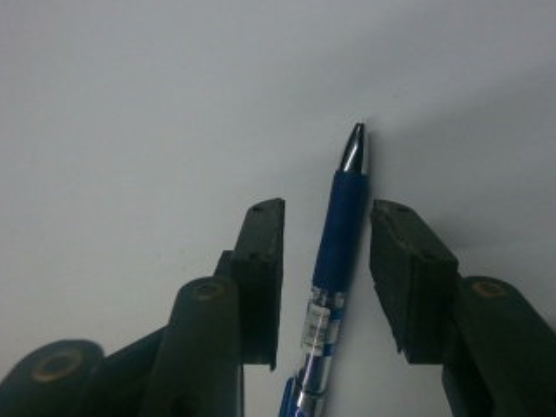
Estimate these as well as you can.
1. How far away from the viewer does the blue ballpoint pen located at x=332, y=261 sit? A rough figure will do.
12 centimeters
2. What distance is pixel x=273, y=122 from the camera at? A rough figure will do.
14 centimeters
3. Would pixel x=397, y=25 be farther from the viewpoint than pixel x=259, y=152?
nope
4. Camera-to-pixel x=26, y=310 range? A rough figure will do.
23 centimeters
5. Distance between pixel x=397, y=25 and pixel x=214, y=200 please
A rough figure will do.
9 centimeters
